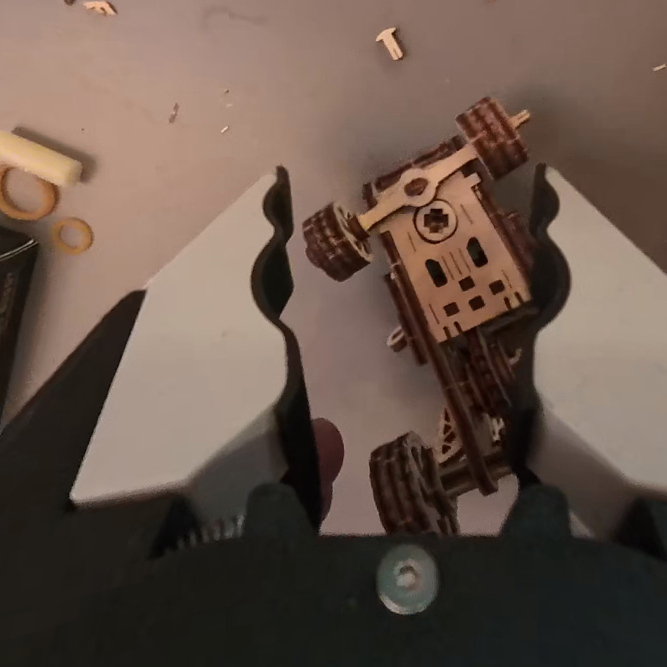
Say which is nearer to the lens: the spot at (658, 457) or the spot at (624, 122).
the spot at (658, 457)
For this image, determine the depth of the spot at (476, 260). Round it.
approx. 0.14 m
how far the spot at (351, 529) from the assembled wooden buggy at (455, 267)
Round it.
approx. 0.15 m
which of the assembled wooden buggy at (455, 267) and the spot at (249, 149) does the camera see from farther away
the spot at (249, 149)
